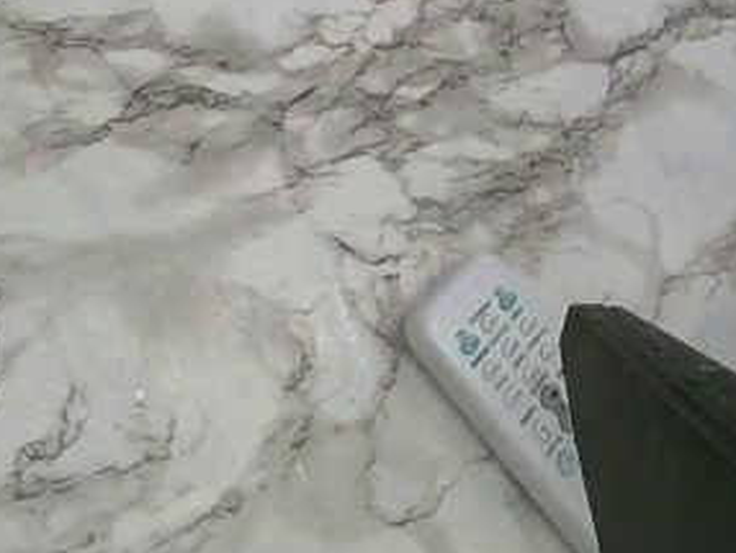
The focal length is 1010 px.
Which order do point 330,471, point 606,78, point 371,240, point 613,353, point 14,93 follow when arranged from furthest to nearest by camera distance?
point 606,78
point 371,240
point 330,471
point 14,93
point 613,353

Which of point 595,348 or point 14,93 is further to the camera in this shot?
point 14,93

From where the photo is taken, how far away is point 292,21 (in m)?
0.377

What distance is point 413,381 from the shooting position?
1.174 ft

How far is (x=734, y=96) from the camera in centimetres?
50.5

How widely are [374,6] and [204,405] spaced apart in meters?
0.179

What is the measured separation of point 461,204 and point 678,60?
0.170m

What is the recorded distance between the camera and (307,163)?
0.361 metres

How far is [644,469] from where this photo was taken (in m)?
0.127

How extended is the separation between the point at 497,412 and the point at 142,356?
0.416ft

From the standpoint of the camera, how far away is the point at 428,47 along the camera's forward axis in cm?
40.8

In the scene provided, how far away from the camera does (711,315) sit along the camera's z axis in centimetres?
44.8

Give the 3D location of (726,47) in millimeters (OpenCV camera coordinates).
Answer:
(183, -117, 515)

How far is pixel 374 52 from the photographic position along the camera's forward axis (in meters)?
0.392

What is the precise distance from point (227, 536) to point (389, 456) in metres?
0.064

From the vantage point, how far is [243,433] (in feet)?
1.047

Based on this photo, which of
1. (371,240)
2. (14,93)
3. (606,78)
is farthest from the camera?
(606,78)

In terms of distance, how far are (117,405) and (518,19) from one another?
250mm

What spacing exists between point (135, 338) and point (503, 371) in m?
0.132

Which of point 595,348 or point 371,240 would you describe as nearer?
point 595,348

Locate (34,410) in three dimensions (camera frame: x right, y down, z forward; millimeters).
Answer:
(-96, 38, 288)

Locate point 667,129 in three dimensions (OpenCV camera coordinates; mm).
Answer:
(139, -69, 470)
